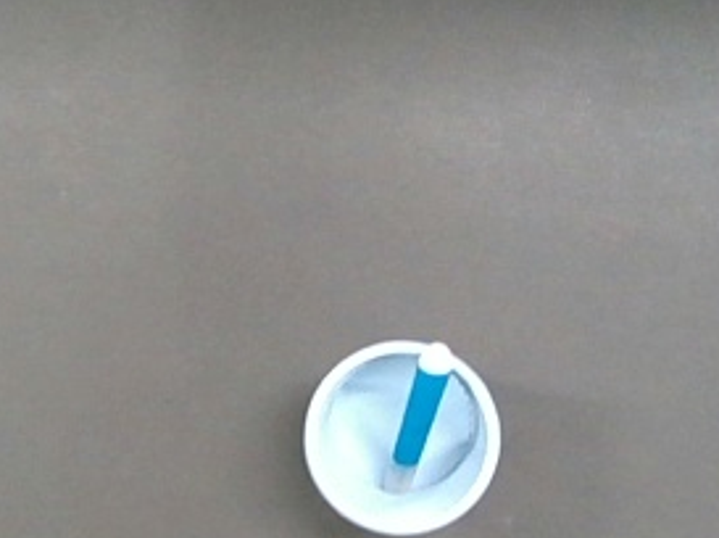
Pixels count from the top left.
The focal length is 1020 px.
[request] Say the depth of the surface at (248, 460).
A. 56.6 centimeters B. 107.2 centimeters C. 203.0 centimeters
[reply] A. 56.6 centimeters
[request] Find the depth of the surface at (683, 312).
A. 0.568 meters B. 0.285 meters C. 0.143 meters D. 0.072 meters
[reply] A. 0.568 meters
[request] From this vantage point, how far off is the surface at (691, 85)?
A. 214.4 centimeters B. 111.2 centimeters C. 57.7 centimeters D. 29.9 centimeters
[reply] C. 57.7 centimeters
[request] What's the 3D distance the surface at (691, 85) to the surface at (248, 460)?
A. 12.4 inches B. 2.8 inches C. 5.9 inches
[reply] A. 12.4 inches
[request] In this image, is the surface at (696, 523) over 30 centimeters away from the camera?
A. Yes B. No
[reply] A. Yes
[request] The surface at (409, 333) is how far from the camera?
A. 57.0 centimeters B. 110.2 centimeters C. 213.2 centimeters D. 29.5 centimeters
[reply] A. 57.0 centimeters
